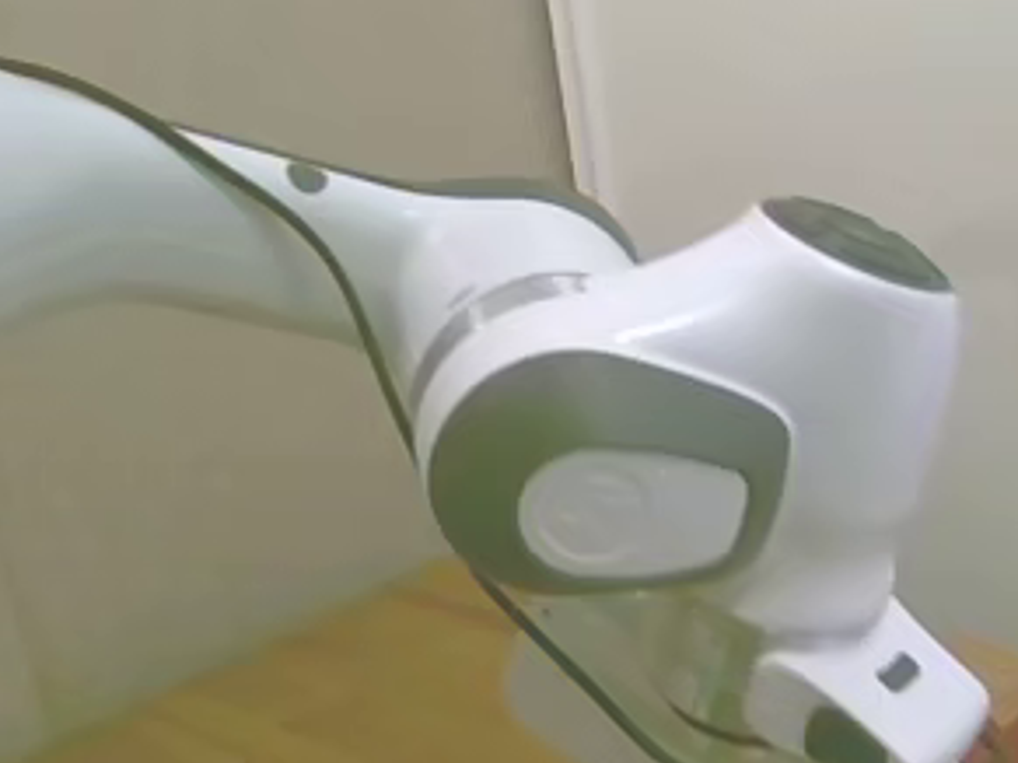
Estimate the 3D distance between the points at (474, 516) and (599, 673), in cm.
15.9
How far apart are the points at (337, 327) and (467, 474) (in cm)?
12.1
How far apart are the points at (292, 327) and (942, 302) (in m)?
0.23
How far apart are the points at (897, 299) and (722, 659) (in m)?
0.14
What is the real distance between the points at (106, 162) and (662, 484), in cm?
19.6
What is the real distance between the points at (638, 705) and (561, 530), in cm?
15.4
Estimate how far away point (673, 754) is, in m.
0.53
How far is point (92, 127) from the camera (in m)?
0.41
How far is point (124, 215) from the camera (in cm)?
43.5
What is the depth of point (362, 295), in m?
0.49
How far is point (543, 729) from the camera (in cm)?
57.0
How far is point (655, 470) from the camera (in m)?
0.41
